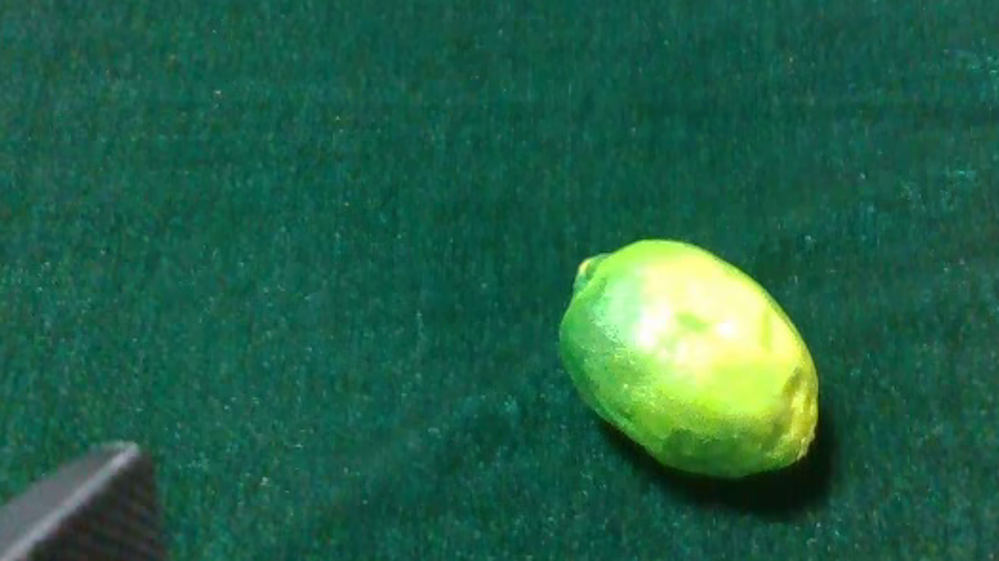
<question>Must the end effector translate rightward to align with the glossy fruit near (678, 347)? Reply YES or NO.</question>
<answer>YES</answer>
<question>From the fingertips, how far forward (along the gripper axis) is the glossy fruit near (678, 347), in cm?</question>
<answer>19.1 cm</answer>
